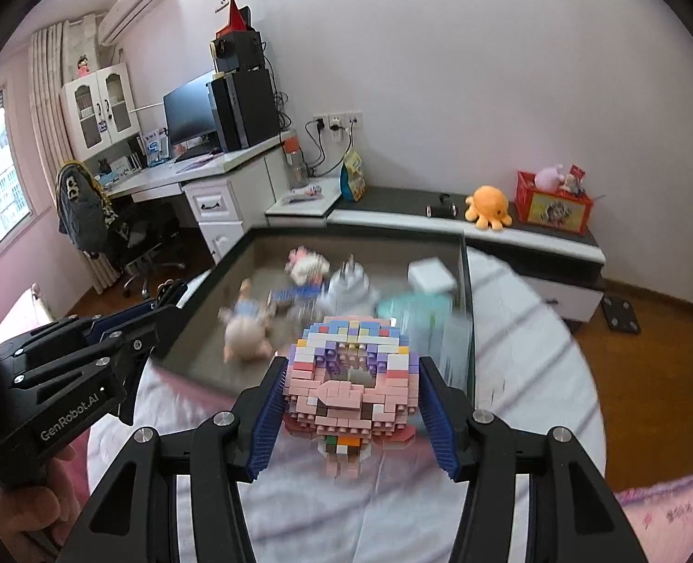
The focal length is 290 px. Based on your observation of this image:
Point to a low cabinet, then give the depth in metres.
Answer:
[518,240], 0.908 metres

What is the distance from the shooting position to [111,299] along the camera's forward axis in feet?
5.476

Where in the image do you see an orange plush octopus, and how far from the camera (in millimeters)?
[488, 207], 949 millimeters

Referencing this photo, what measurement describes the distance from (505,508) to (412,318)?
0.492 ft

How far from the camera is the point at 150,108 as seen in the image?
58.76 inches

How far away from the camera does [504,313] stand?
27.3 cm

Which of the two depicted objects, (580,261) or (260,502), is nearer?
(260,502)

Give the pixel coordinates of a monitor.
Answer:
[190,110]

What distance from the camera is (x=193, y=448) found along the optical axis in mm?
58

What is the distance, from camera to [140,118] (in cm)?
157.3

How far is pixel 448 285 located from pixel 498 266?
0.107 m

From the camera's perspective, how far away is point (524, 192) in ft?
3.093

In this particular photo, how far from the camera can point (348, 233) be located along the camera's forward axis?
0.349 meters

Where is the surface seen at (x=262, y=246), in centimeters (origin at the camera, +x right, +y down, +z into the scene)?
(-11.9, -5.0, 39.1)

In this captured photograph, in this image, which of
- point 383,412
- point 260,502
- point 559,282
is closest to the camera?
point 383,412

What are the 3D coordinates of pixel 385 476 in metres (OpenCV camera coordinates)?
(0.028, 0.143, 0.173)

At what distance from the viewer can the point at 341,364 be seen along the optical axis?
115mm

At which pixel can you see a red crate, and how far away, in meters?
(555,207), 0.895 meters

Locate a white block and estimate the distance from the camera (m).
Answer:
(430,274), 0.304 m

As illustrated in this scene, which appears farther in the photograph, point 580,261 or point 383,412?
point 580,261

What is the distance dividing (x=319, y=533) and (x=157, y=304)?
19.2 centimetres

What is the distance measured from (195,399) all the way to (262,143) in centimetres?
119.9

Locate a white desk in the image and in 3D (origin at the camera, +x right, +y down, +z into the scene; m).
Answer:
[180,180], at (-0.744, -0.463, 1.071)
